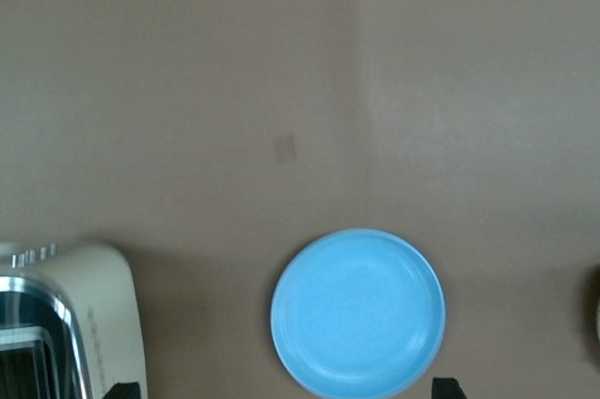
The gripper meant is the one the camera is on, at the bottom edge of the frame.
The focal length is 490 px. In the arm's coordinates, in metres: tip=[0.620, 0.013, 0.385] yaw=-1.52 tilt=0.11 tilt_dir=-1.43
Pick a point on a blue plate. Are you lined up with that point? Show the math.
Blue plate: pixel (358, 302)
Where the gripper would land: (272, 235)
Offset right in the picture ≈ 0.095 m
Offset up in the picture ≈ -0.081 m
Picture right, in the arm's axes = (cos(yaw), sin(yaw)) = (cos(-1.52), sin(-1.52)) = (0.051, -0.999)
Picture up, in the arm's axes = (-sin(yaw), cos(yaw)) = (0.999, 0.051)
Move = offset right × picture right + offset up × picture up = 0.095 × (0.051, -0.999) + (-0.081) × (0.999, 0.051) = (-0.076, -0.099) m
Goal = tip + move = (0.620, 0.013) + (-0.076, -0.099) = (0.544, -0.086) m
Length of the move = √((-0.076)² + (-0.099)²) = 0.125 m
Lined up (within 0.02 m)? 0.125 ≥ 0.02, so no
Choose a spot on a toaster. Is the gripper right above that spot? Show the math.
Toaster: pixel (27, 332)
Where the gripper would land: (272, 235)
Offset right in the picture ≈ -0.184 m
Offset up in the picture ≈ -0.041 m
Picture right, in the arm's axes = (cos(yaw), sin(yaw)) = (cos(-1.52), sin(-1.52)) = (0.051, -0.999)
Picture up, in the arm's axes = (-sin(yaw), cos(yaw)) = (0.999, 0.051)
Move = offset right × picture right + offset up × picture up = -0.184 × (0.051, -0.999) + (-0.041) × (0.999, 0.051) = (-0.050, 0.182) m
Goal = tip + move = (0.620, 0.013) + (-0.050, 0.182) = (0.570, 0.195) m
Length of the move = √((-0.050)² + 0.182²) = 0.189 m
Lined up (within 0.02 m)? 0.189 ≥ 0.02, so no
